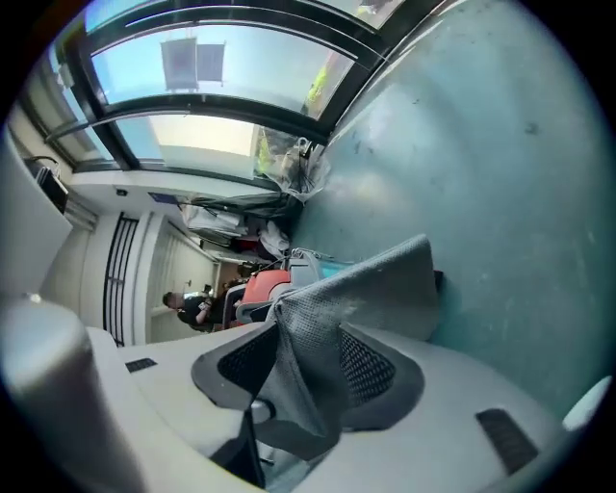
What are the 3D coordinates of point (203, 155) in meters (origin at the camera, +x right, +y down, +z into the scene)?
(-1.123, -1.012, 1.189)

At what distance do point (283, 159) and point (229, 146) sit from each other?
0.570 metres

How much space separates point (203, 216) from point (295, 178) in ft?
3.718

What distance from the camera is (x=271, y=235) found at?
5.598 feet

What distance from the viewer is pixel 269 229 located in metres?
1.692

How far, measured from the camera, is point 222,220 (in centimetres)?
149.8

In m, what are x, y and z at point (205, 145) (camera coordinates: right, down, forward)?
(-1.030, -1.042, 1.083)

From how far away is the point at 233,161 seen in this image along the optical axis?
1.337 meters

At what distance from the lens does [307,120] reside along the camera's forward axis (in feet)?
3.091

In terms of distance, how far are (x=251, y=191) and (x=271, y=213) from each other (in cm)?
44.0

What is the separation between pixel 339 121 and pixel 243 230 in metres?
1.488

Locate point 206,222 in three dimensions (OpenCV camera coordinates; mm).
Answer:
(-1176, -307, 1459)

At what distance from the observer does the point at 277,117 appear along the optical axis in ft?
2.973

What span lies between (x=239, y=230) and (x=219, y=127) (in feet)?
3.623

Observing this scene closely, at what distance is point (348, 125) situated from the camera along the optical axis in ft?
2.545

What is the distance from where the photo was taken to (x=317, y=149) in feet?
3.807

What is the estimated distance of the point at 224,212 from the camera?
1485mm

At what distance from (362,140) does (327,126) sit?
0.570m
